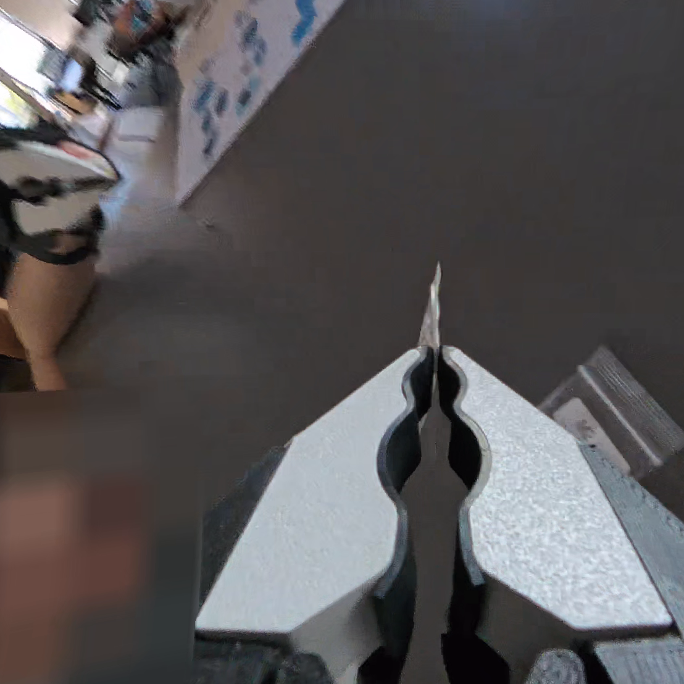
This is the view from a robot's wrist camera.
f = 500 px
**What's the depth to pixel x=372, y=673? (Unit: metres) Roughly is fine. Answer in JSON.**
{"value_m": 0.16}

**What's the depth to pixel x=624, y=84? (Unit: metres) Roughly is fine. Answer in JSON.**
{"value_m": 0.17}

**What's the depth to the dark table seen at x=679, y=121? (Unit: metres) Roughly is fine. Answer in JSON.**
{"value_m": 0.15}

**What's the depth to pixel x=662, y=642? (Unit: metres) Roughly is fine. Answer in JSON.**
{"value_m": 0.05}

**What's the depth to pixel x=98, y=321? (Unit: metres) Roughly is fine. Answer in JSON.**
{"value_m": 0.61}

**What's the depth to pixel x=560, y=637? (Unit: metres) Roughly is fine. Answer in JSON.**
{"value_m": 0.06}

